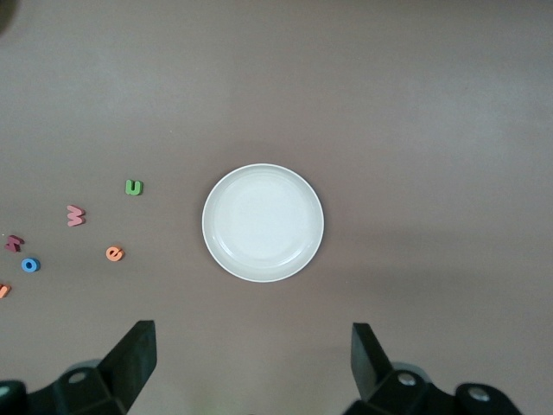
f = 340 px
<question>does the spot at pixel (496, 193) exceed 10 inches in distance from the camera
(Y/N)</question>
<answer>Y</answer>
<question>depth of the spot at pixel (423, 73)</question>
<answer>21 inches</answer>
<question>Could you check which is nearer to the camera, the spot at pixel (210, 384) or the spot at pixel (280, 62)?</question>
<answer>the spot at pixel (280, 62)</answer>
